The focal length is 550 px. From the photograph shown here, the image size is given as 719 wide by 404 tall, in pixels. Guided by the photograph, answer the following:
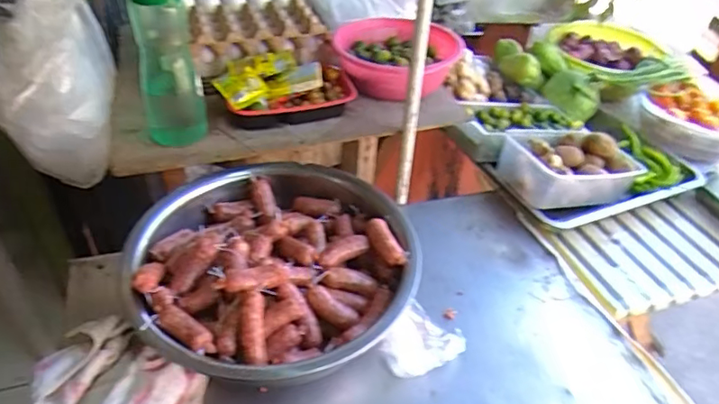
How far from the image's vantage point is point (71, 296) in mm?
852

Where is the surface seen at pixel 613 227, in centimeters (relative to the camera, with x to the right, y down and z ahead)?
(45.0, 4.6, 97.0)

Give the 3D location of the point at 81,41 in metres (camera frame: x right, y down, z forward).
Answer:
(-0.445, -0.257, 0.874)

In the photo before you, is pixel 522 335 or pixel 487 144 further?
pixel 487 144

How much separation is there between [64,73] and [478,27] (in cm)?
96.5

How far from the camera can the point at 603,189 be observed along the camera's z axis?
0.99 meters

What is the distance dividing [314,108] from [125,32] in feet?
1.72

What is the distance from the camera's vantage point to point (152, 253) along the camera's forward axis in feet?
2.34

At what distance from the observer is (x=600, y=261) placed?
921 mm

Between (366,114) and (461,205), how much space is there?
0.25 meters

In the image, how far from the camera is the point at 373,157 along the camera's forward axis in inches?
40.63

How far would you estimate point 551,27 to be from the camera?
1.40 metres

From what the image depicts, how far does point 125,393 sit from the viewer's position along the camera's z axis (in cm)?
61.6

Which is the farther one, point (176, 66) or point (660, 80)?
point (660, 80)

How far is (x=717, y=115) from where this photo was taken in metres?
1.18

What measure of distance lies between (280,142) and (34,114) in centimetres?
35.8

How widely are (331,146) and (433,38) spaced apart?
294 mm

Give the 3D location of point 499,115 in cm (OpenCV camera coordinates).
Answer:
(28.4, -17.4, 110.7)

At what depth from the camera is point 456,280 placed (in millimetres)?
857

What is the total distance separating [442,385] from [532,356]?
0.14 meters

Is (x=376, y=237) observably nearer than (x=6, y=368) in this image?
Yes

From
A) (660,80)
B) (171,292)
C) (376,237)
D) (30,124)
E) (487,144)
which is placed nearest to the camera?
(171,292)

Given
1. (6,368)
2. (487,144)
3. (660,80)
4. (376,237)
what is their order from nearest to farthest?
(376,237) → (487,144) → (660,80) → (6,368)
